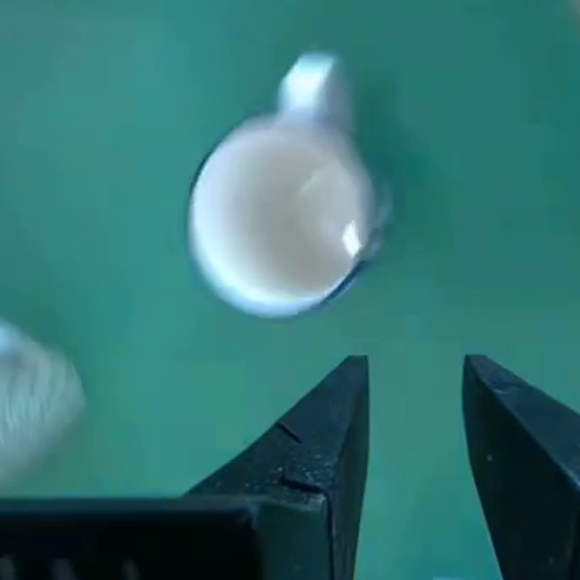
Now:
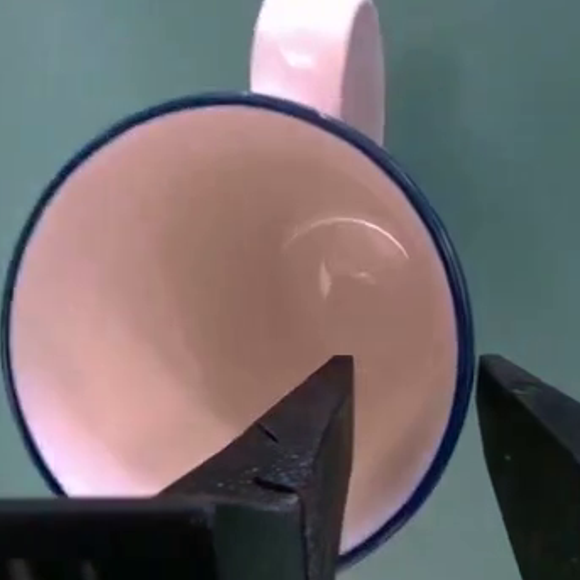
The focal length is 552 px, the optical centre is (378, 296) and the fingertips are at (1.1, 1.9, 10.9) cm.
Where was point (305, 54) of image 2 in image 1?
[306, 99]
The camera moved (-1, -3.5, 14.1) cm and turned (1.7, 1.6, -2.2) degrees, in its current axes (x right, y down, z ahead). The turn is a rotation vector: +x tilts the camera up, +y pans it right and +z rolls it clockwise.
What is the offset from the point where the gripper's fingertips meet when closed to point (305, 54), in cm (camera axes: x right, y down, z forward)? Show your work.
In image 1: (306, 99)
Lens distortion: small
Corrected for the turn = (306, 99) rotated by (-1.7, -1.6, 2.2) degrees = (298, 114)
Parallax in y = 114 - 54 = 60 px
Pixels from centre = 114 - 296 = -182 px
Depth = (focal length · move down - pixels from centre · move ahead) / parallax = (552 · (-3.5) - (-182) · 14.1) / 60 = (-1932 - (-2566.2)) / 60 = 634.2 / 60 = 10.6 cm
Right of the camera = (x - centre x) · depth / focal length = (305 - 378) · 10.6 / 552 = -1.4 cm
Down from the camera = (y - centre y) · depth / focal length = (54 - 296) · 10.6 / 552 = -4.6 cm
Offset = (right, down, depth) - fingertips = (-1.4, -4.6, 10.6) - (1.1, 1.9, 10.9) = (-2.5, -6.5, -0.3) cm
Would the fingertips close on that exact spot? no
